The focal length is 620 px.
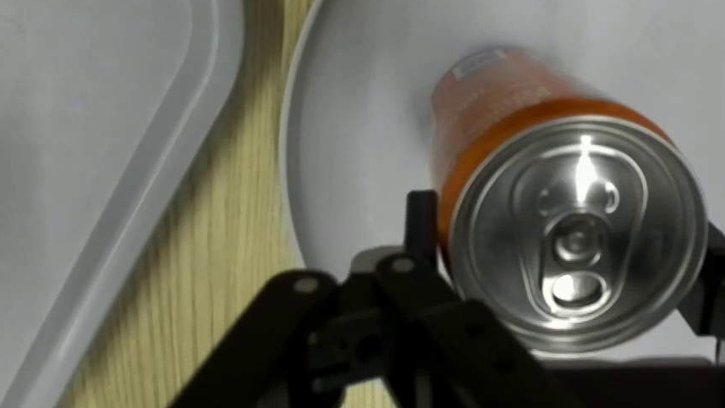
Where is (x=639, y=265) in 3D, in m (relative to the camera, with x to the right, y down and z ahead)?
(0.062, 0.014, 0.135)

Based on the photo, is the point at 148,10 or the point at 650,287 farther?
the point at 148,10

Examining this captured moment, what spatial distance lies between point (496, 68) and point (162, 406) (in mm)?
201

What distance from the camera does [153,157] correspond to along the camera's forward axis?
8.71 inches

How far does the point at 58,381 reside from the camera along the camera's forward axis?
251 mm

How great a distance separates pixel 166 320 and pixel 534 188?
0.180 meters

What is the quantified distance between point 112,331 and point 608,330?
200 millimetres

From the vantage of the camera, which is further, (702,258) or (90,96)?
(90,96)

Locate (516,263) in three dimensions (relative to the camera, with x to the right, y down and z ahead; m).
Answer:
(0.035, 0.014, 0.139)

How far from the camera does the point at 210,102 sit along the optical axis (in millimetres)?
210

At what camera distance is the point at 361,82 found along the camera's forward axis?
8.62 inches

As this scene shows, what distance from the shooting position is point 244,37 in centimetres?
20.4

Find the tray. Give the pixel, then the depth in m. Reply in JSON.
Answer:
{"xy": [218, 41], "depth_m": 0.203}

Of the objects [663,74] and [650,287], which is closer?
[650,287]

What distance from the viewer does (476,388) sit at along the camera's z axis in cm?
8.1

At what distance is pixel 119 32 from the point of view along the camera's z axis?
0.709 feet

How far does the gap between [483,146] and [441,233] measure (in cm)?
2.3

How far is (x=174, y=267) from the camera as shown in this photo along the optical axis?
25.3cm
